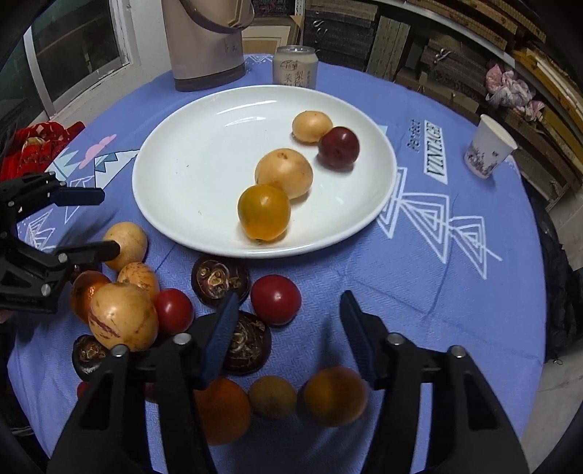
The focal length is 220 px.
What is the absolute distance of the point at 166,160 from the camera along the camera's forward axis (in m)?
0.20

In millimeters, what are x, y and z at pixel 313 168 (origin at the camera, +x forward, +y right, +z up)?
(210, 25, 69)

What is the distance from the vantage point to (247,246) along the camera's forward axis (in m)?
0.15

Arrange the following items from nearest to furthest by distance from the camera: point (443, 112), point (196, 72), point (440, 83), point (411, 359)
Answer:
1. point (411, 359)
2. point (196, 72)
3. point (443, 112)
4. point (440, 83)

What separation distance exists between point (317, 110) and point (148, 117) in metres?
0.29

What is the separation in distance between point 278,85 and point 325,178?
0.17 metres

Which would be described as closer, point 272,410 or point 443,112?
point 272,410

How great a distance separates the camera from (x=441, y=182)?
223 millimetres

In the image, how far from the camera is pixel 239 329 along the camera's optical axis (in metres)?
0.12

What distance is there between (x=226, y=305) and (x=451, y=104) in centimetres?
130.7

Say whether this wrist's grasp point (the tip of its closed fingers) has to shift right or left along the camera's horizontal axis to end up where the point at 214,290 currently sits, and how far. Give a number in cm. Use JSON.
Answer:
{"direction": "left", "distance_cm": 4.9}

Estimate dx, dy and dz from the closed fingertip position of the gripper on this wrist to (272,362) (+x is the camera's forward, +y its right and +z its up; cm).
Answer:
(0.2, -1.1, -4.4)

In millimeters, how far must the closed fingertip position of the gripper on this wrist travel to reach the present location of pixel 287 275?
35

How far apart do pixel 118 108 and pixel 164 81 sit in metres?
0.13

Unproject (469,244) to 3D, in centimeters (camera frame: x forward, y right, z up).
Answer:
(17.9, 19.1, -0.5)

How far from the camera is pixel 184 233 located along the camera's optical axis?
146mm

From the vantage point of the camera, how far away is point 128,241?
14.5cm

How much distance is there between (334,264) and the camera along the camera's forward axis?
0.17m

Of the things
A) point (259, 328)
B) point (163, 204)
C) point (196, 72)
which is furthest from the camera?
point (196, 72)

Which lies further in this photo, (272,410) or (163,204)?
(163,204)

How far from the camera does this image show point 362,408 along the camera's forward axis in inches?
3.63

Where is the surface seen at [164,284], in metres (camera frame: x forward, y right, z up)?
(0.154, -0.097, -0.035)

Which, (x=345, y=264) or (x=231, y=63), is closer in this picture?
(x=345, y=264)

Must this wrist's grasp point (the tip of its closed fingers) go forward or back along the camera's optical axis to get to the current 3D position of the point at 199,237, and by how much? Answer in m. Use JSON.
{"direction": "forward", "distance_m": 0.020}

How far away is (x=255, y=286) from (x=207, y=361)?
0.07 meters

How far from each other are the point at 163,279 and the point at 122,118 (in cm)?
37.7

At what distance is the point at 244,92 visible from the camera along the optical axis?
0.828 ft
